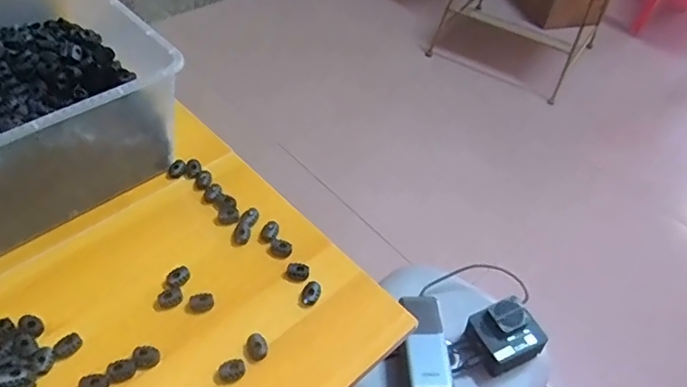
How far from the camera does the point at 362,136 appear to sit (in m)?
2.053

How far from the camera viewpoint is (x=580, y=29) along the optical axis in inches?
68.78

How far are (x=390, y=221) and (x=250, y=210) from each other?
5.667 feet

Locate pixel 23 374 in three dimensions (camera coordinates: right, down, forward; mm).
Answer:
(-266, 150, 444)

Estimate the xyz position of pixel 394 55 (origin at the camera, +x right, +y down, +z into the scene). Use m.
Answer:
(0.165, -0.444, 1.726)

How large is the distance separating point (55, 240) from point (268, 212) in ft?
0.701

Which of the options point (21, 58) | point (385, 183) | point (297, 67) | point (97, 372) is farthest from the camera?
point (385, 183)

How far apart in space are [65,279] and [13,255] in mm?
71

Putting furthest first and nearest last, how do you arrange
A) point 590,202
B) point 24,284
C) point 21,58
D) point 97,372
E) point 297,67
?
point 297,67, point 590,202, point 21,58, point 24,284, point 97,372

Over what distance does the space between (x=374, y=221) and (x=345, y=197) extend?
6.42 inches

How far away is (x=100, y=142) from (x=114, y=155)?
20 millimetres

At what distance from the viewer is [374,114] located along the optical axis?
6.448 ft

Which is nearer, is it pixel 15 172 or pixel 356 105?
pixel 15 172

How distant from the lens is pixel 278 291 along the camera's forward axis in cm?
51.5

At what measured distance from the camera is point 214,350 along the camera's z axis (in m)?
0.473

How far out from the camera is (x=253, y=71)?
1.949m

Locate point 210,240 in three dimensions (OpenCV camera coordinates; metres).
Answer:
(-0.136, 0.048, 0.548)

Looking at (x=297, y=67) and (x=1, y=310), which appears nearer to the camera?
(x=1, y=310)

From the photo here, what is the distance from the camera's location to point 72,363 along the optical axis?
0.457 metres

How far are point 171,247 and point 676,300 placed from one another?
1.496 metres

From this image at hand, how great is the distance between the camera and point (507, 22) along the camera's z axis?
6.166 ft

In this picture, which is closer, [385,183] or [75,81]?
[75,81]

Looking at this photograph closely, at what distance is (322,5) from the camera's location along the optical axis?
1.763 metres
